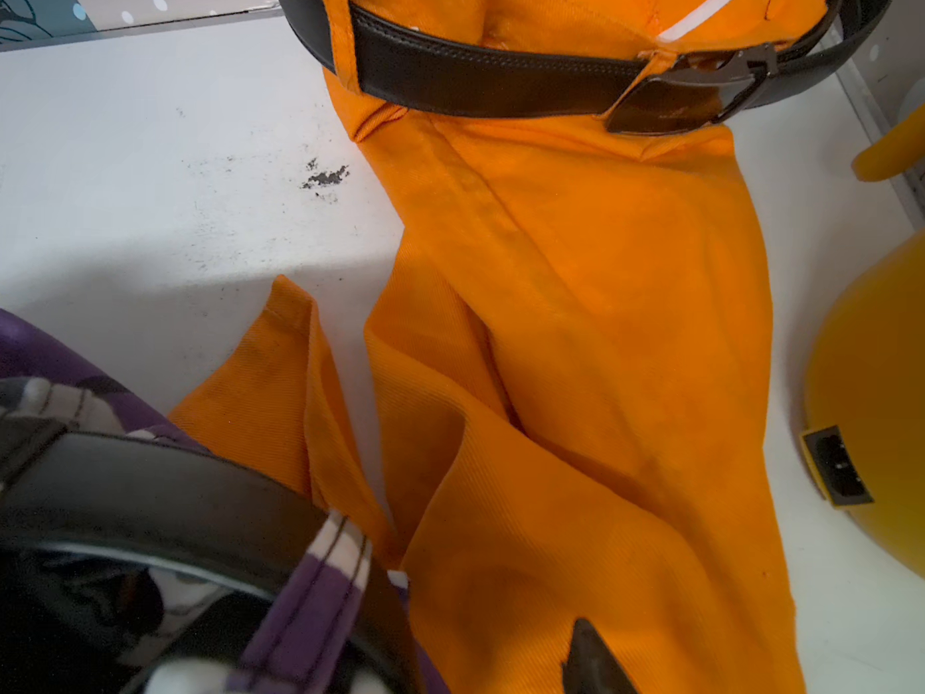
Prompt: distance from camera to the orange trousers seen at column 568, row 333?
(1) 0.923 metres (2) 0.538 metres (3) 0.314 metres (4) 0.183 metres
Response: (4)

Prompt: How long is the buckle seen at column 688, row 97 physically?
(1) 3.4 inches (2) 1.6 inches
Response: (1)

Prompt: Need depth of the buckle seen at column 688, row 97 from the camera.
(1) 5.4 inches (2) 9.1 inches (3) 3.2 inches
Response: (2)

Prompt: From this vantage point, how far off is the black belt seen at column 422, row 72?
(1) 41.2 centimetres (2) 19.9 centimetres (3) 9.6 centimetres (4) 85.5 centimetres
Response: (2)

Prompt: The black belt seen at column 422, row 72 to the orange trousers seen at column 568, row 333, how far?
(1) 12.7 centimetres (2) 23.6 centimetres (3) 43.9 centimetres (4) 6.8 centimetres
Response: (1)

